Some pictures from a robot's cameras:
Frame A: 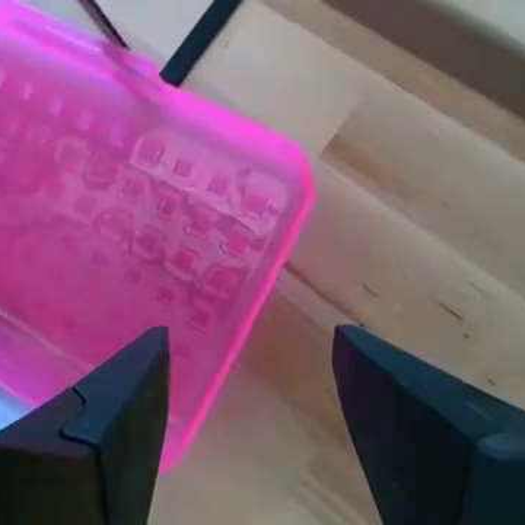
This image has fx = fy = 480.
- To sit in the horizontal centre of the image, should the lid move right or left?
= right
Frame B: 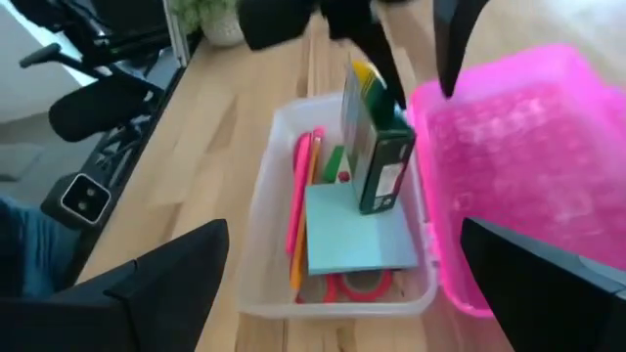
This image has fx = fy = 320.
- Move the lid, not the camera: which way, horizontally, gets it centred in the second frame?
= left
